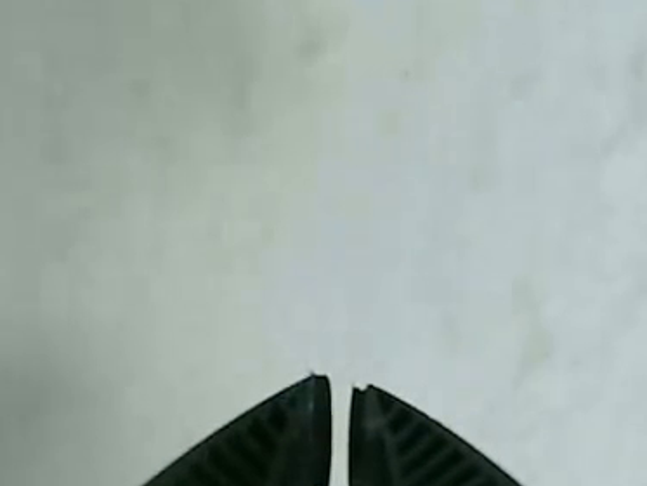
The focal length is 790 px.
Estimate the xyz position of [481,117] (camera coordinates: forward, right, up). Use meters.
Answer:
(0.201, 0.040, 0.032)

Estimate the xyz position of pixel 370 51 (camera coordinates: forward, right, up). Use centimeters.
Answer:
(20.2, 1.2, 4.8)

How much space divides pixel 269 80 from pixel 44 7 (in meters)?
0.059

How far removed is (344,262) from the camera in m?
0.206

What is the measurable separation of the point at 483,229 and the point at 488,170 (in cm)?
1.5

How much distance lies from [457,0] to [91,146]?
0.100 m

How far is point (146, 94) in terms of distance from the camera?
20.6cm

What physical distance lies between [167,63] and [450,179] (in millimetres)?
77

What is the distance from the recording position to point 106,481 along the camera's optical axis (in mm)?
214

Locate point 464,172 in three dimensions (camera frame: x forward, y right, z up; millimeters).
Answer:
(203, 36, 18)

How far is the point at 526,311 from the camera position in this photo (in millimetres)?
205

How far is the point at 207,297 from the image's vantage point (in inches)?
8.23

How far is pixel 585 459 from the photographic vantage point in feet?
0.678

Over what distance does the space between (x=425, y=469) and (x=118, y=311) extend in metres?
0.124

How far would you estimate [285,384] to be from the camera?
21.0cm

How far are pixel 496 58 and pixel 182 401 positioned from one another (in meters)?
0.121

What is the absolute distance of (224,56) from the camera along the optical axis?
20.4 centimetres

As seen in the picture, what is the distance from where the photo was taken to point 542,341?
0.672 ft
